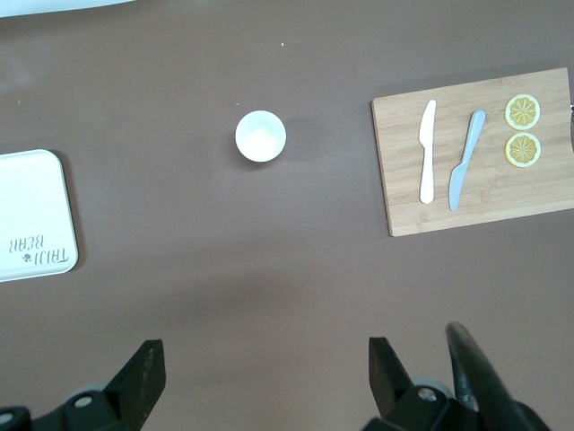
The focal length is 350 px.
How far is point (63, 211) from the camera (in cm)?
61.0
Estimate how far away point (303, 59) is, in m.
0.594
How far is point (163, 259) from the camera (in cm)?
61.9
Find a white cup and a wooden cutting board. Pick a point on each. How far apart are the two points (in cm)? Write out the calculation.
White cup: at (260, 132), depth ≈ 53.9 cm
Wooden cutting board: at (500, 190), depth ≈ 59.1 cm
Difference across the image ≈ 41.7 cm
Depth difference = 59.1 - 53.9 = 5.2 cm
Distance = √(difference across the image² + depth difference²) = √(41.7² + 5.2²) = 42.0 cm
